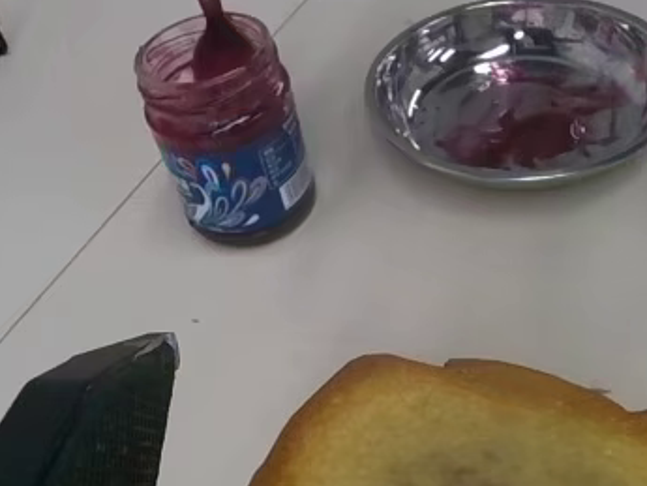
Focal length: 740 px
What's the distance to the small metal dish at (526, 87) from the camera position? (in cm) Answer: 35.8 centimetres
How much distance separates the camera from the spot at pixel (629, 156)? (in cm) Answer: 28.7 centimetres
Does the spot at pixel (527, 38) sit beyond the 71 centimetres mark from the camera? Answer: no
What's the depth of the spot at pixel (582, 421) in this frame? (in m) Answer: 0.211 metres
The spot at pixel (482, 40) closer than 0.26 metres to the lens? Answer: no
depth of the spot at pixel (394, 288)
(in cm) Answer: 28.9 centimetres
